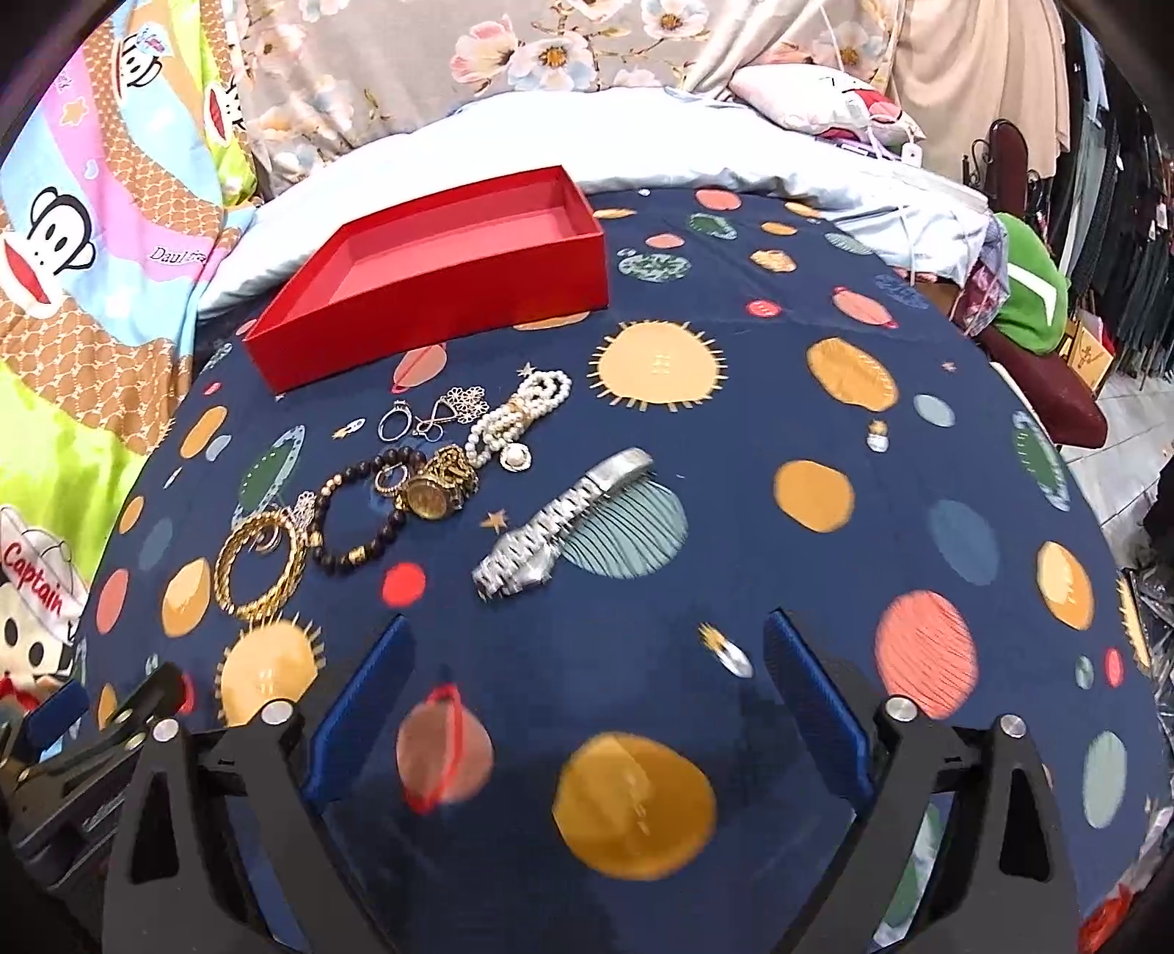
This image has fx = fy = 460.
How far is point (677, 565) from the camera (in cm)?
16.1
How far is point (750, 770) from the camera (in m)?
0.11
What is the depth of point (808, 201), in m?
0.41
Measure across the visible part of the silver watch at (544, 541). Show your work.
Physical size ≈ 8.4 cm
Endpoints: (478, 591), (652, 463)
Size in the image = √((652 - 478)² + (591 - 463)²) = 216 px
